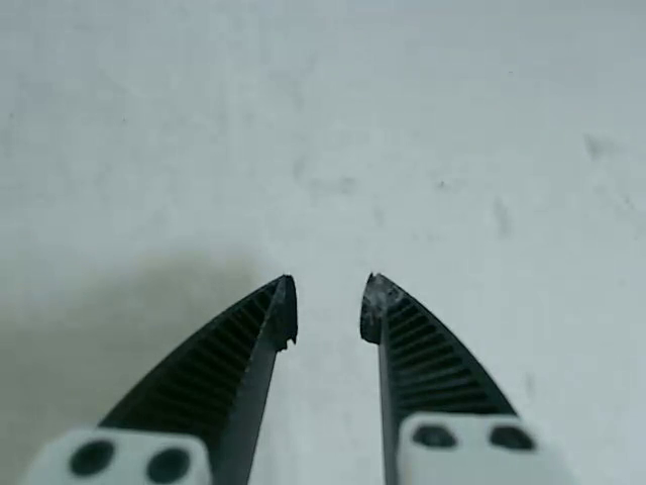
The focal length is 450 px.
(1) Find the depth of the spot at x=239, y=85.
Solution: 19 centimetres
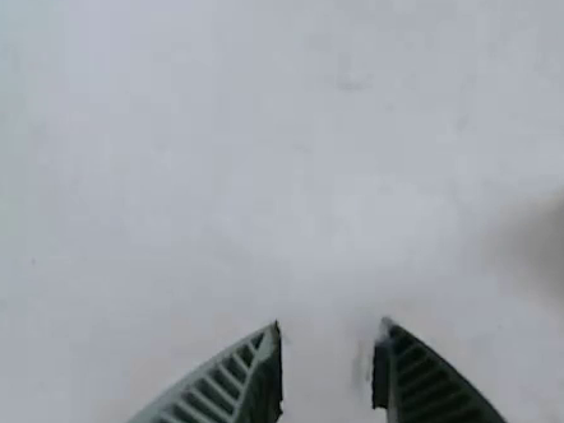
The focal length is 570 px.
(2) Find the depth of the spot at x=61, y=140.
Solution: 19 centimetres
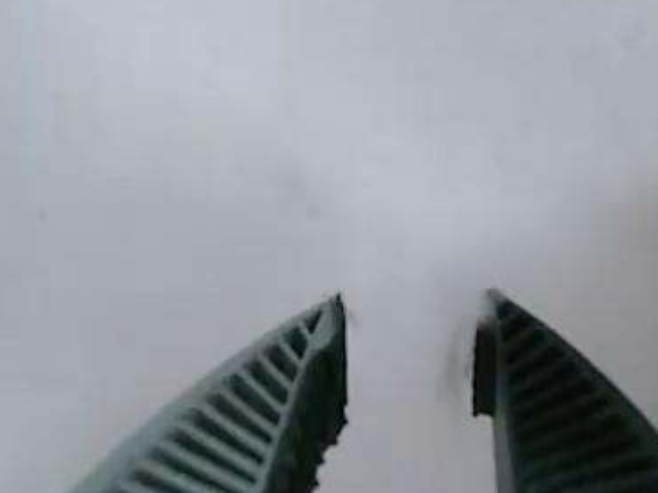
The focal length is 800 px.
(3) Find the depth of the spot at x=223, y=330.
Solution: 18 centimetres
